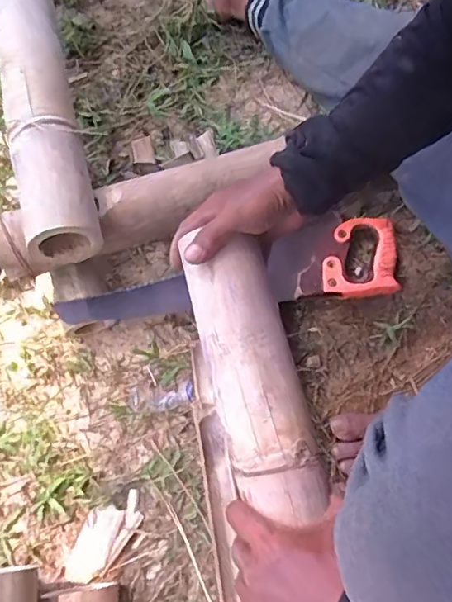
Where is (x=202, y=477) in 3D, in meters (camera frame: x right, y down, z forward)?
(-0.028, 0.218, 0.647)

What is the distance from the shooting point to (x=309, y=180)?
0.463 metres

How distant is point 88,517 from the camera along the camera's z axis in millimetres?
647

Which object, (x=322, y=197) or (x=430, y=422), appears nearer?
(x=430, y=422)

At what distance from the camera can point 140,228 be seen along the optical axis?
2.137 ft

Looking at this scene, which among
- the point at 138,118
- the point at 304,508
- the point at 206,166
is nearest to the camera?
the point at 304,508

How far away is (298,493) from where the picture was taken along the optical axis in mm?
443

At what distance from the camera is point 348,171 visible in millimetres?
458

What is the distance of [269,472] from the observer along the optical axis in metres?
0.449

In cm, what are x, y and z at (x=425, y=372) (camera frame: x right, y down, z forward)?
(25.8, 9.2, 66.6)

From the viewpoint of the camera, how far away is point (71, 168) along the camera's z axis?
58.7cm

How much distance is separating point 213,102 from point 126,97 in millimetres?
150

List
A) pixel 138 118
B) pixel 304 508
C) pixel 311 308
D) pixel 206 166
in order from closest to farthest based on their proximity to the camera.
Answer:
pixel 304 508, pixel 206 166, pixel 311 308, pixel 138 118

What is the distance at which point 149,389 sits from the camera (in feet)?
2.284

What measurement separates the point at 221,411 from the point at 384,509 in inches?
8.80

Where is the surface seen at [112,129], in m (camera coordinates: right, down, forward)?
(-0.185, -0.281, 0.836)

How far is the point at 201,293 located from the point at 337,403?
0.277 metres

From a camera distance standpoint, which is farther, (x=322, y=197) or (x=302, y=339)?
(x=302, y=339)

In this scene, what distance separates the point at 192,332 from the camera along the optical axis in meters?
0.715

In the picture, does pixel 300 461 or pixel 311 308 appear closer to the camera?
pixel 300 461

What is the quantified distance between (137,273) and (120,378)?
0.153 m

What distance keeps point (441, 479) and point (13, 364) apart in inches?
23.95

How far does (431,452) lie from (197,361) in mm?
438
